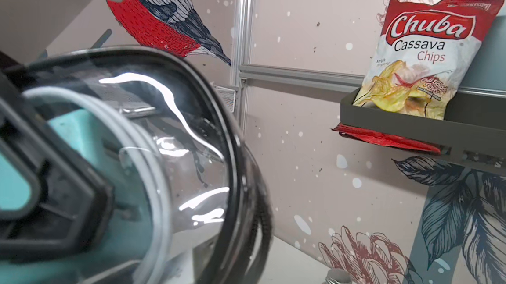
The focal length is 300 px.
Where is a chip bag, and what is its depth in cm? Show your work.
Position in the image: (432, 35)
Endpoints: (381, 34), (469, 65)
Size in pixels = sqrt((469 - 381)^2 + (65 - 34)^2) = 93 px
Physical size ≈ 15.9 cm
Depth = focal length * physical size / size in pixels = 300 * 15.9 / 93 = 51.3 cm
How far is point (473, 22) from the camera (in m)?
0.47
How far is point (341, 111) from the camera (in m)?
0.53
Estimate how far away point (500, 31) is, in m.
0.50
